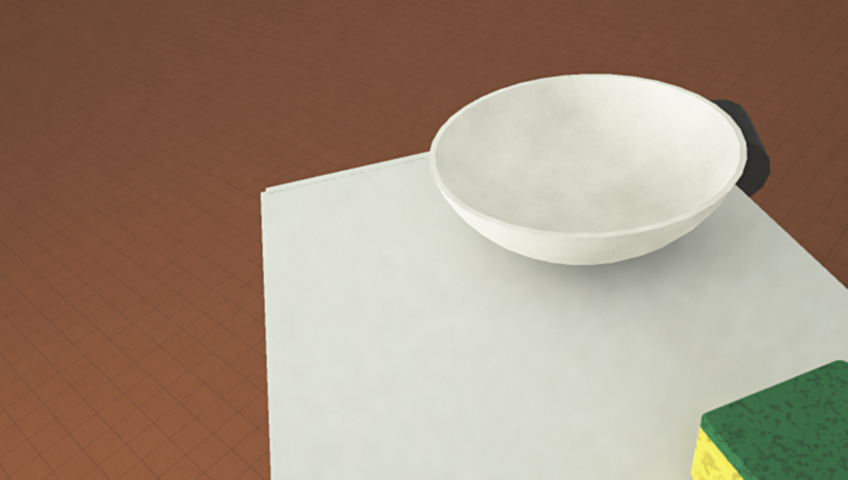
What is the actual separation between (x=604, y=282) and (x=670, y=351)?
0.051m

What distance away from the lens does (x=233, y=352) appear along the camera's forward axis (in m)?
1.213

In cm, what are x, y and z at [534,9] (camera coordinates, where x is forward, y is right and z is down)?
(227.8, 36.4, -76.0)

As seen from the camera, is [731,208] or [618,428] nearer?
[618,428]

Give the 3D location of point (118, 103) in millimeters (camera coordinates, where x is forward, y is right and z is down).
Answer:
(2126, -940, -420)

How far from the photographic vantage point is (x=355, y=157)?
66.24 inches

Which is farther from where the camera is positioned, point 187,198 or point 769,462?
point 187,198

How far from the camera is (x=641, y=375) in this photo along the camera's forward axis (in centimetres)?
29.0

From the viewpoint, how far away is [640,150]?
1.296 feet

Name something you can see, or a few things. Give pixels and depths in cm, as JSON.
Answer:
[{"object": "bowl", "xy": [587, 166], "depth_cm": 40.7}]

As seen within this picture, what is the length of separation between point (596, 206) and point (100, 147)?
1.835 meters

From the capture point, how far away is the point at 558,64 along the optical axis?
1.935 metres

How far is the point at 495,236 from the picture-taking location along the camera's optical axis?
31.9 cm

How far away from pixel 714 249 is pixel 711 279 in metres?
0.023

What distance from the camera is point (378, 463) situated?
27.3 centimetres

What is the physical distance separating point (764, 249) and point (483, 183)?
0.484 feet

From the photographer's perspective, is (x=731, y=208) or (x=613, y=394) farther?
(x=731, y=208)

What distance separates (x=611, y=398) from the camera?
283mm
